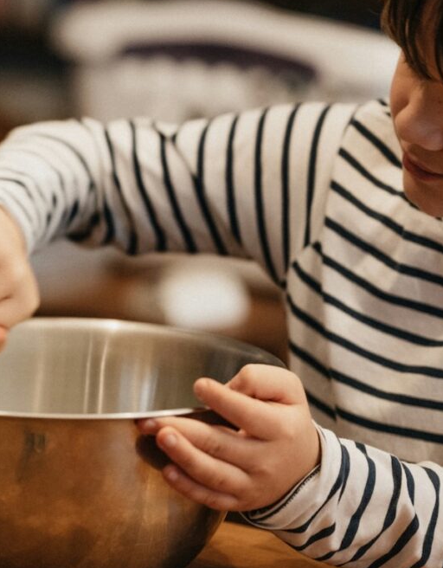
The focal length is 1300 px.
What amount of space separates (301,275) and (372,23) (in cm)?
195

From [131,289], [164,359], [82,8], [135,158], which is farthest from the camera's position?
[82,8]

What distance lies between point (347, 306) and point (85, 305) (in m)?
1.23

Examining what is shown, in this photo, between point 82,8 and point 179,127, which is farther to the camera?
point 82,8

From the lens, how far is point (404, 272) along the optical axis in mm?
931

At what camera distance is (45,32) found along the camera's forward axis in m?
3.08

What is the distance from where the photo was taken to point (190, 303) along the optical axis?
221 centimetres

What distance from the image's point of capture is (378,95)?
7.03 ft

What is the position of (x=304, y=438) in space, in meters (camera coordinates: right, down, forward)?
(0.04, 0.08, 0.68)

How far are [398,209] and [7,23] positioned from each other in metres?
2.33

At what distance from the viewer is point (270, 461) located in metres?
0.66

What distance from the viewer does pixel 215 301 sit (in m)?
2.18

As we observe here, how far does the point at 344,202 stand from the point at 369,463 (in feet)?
1.00

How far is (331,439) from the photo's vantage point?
0.71 metres

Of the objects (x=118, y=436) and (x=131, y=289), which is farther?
(x=131, y=289)

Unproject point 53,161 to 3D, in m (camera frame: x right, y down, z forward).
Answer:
(-0.13, -0.10, 1.01)

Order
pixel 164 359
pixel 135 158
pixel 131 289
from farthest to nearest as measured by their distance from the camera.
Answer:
pixel 131 289, pixel 135 158, pixel 164 359

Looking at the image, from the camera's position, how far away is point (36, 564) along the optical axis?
642 mm

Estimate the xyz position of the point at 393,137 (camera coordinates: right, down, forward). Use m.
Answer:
(0.13, -0.11, 1.00)

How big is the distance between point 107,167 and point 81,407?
265 millimetres

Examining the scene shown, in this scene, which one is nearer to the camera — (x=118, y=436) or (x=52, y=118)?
(x=118, y=436)

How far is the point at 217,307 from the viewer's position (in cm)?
216

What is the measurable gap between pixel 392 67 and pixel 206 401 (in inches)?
63.2
